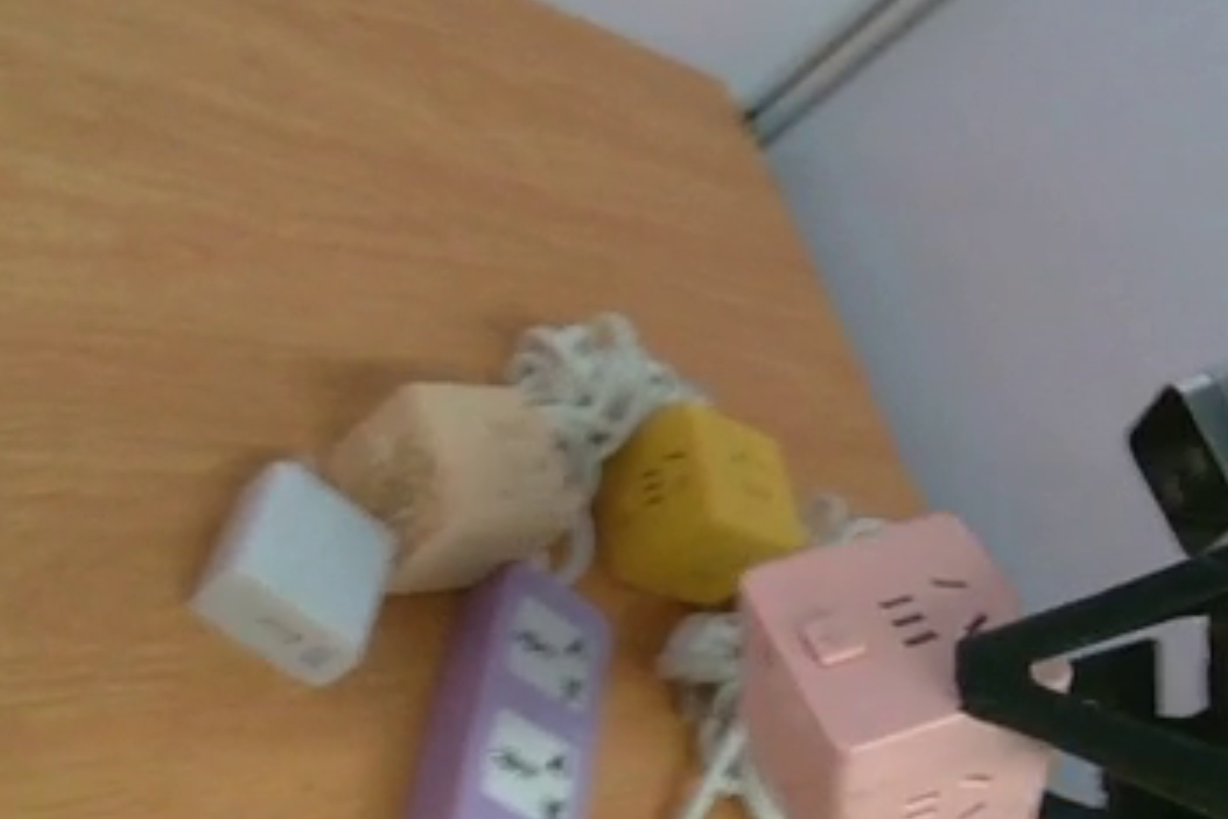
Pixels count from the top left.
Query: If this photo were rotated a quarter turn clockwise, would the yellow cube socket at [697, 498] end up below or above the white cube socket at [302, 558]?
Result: below
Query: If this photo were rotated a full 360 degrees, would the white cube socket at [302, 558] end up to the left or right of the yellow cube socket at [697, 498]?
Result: left
